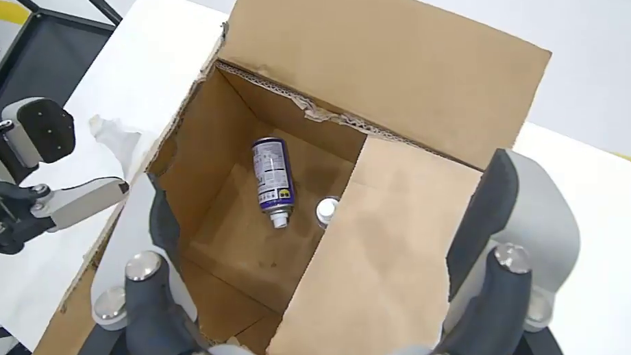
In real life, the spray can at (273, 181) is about 12.1 centimetres long.
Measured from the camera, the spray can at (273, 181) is 42.6 centimetres away.
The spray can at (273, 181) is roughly 4.5 centimetres across.
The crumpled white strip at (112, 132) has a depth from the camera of 52.4 centimetres.
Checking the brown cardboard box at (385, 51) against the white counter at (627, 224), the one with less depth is the brown cardboard box.
